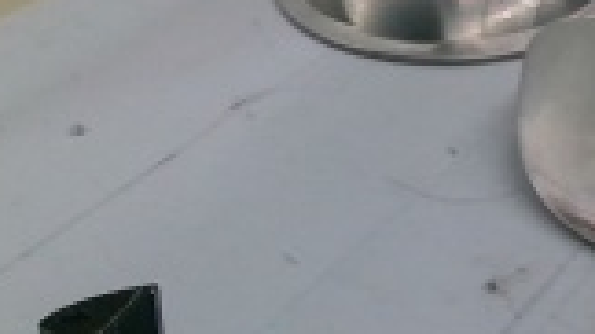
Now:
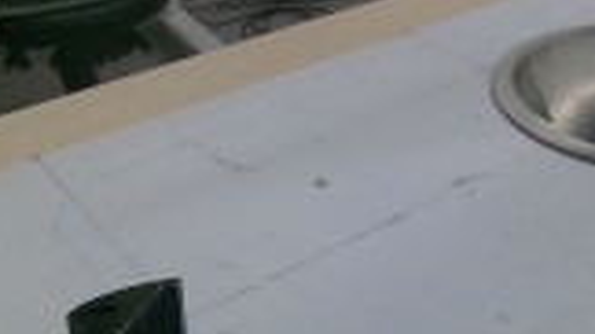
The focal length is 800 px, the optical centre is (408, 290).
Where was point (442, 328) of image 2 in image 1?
[222, 284]
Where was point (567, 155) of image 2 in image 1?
[358, 56]
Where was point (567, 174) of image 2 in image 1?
[359, 77]
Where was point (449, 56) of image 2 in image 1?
out of view
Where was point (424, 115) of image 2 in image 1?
[196, 30]
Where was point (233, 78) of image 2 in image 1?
out of view
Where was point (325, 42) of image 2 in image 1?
out of view
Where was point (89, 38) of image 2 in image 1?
out of view
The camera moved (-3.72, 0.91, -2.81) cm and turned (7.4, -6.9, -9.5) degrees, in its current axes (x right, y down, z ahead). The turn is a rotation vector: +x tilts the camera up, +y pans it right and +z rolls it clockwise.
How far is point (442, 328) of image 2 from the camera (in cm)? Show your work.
Match in image 1: (222, 284)
Lens distortion: small
With the camera's turn undone = (222, 284) rotated by (-7.4, 6.9, 9.5) degrees = (315, 364)
Disparity in x = 315 - 442 = -127 px
Pixels from centre = 315 - 408 = -93 px
Depth = (focal length * move right - pixels from centre * move ahead) / disparity = (800 * (-3.72) - (-93) * (-2.81)) / (-127) = (-2976 - 261.33) / (-127) = -3237.33 / (-127) = 25.5 cm
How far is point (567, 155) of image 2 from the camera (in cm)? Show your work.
Match in image 1: (358, 56)
Lens distortion: small
With the camera's turn undone = (358, 56) rotated by (-7.4, 6.9, 9.5) degrees = (484, 167)
Disparity in x = 484 - 567 = -83 px
Pixels from centre = 484 - 408 = 76 px
Depth = (focal length * move right - pixels from centre * move ahead) / disparity = (800 * (-3.72) - 76 * (-2.81)) / (-83) = (-2976 - (-213.56)) / (-83) = -2762.44 / (-83) = 33.3 cm
